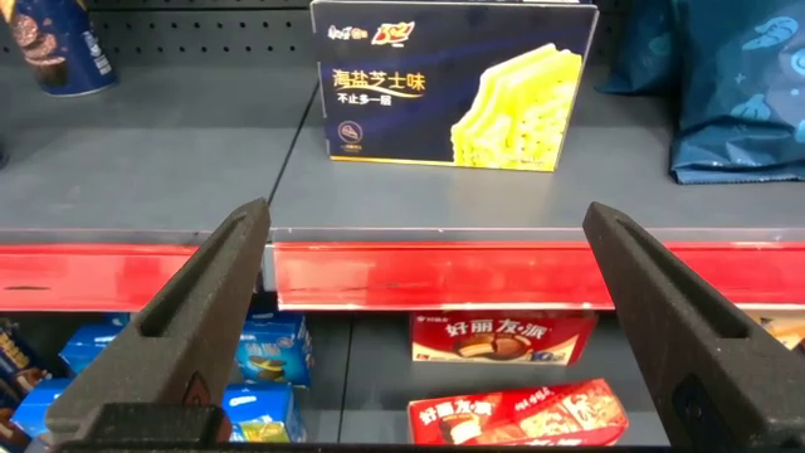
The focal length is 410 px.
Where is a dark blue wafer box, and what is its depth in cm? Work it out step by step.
Pixel: (454, 87)
Edge pixels: (321, 85), (577, 85)
Size in pixels = 577 - 321 = 256 px
Physical size ≈ 17.1 cm
Distance = focal length · physical size / size in pixels = 410 · 17.1 / 256 = 27.4 cm
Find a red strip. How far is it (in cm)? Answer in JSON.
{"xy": [439, 272], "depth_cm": 25.5}
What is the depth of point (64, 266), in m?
0.248
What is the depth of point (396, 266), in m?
0.253
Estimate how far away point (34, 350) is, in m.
0.587
